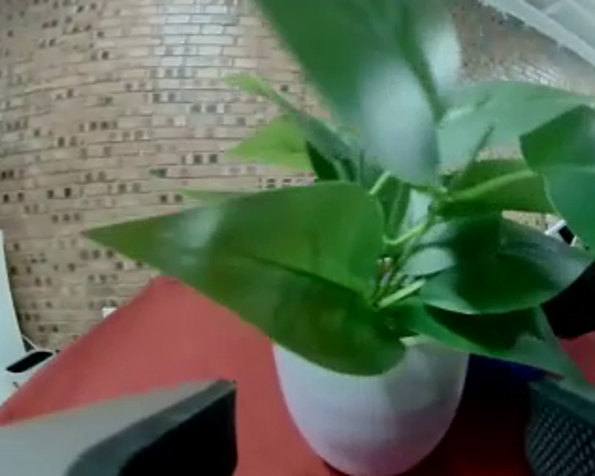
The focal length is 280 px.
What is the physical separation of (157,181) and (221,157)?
15.04 inches

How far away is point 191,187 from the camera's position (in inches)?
64.98

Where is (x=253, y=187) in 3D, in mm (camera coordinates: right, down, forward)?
(-255, -286, 1676)

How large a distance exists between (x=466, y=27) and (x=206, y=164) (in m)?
2.240

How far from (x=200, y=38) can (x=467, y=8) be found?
2.103 meters

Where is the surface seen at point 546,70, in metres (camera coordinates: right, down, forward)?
(2.356, -1.772, 1.907)

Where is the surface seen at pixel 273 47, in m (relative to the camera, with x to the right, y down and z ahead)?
(-0.201, -1.147, 1.626)

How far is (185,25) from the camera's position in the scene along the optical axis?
1.562m

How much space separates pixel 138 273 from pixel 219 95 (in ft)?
3.614

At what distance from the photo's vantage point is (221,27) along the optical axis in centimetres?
158.4

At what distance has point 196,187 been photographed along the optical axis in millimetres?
1653

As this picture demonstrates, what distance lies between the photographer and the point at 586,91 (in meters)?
2.012

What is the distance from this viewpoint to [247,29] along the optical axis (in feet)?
5.246

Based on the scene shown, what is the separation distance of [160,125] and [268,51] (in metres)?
0.749

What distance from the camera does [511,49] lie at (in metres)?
1.827

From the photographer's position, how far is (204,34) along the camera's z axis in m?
1.580

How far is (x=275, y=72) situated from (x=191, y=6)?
0.713 meters

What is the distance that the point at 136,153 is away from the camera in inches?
63.30
